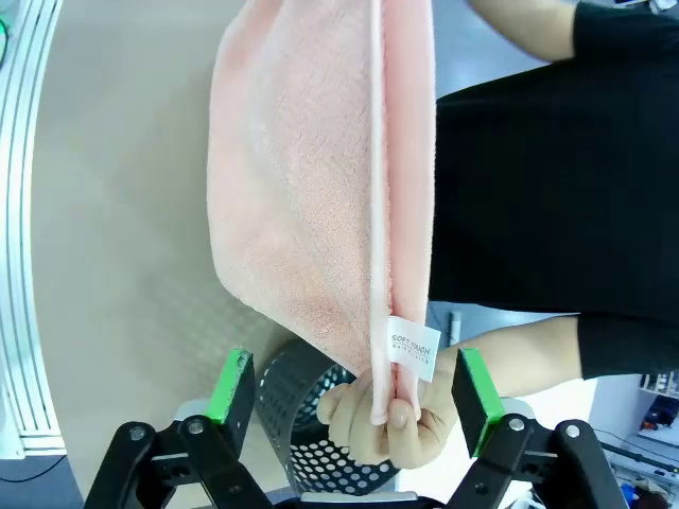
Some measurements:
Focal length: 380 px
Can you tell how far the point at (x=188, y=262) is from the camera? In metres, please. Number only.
0.546
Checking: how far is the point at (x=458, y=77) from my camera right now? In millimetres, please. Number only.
1987
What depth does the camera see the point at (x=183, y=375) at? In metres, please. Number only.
0.552
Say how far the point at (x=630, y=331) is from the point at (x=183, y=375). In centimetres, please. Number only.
64.5
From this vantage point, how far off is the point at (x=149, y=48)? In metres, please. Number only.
0.476
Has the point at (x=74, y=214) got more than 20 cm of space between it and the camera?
Yes.
